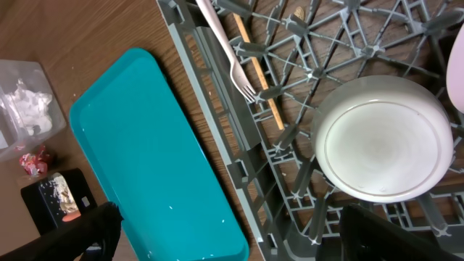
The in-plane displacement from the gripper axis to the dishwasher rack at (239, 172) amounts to 0.4 inches right and 3.4 inches down.
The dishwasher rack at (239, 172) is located 6.9 inches from the end effector's fingertips.
